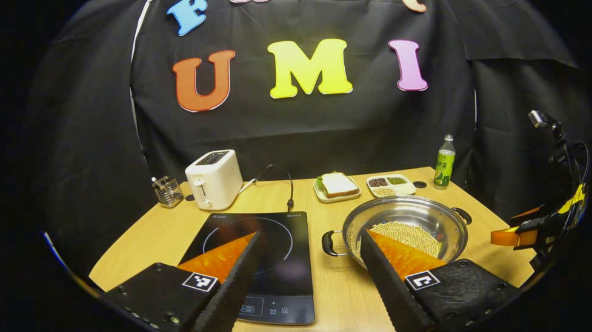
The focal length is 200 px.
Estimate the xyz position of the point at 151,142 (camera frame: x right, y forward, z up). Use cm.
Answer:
(-73.7, 77.0, 11.5)

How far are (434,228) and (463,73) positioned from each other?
886 millimetres

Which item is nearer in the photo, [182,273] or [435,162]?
[182,273]

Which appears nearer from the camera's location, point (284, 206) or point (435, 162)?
point (284, 206)

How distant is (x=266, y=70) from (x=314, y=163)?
0.493 m

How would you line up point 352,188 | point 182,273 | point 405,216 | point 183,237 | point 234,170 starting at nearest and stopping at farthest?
point 182,273 < point 405,216 < point 183,237 < point 352,188 < point 234,170

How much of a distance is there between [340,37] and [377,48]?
175mm

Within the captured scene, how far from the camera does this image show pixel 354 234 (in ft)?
1.168

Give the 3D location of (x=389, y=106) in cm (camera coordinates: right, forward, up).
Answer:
(40.0, 72.9, 28.9)

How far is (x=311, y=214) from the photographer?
525mm

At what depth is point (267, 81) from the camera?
28.24 inches

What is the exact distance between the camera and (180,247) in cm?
39.2

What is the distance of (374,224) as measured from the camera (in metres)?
0.393

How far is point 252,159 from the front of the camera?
0.818 meters

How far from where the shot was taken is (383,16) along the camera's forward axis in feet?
1.892

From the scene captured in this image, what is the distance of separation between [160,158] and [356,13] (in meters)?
1.251

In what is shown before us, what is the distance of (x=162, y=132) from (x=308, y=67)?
0.760 m

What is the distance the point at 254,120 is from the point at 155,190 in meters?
0.505

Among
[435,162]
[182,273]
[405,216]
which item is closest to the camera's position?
[182,273]

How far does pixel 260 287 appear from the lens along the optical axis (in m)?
0.252

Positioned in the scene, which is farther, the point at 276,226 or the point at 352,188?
the point at 352,188

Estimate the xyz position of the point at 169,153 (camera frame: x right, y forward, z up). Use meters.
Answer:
(-0.643, 0.826, 0.059)

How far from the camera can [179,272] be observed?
7.3 centimetres
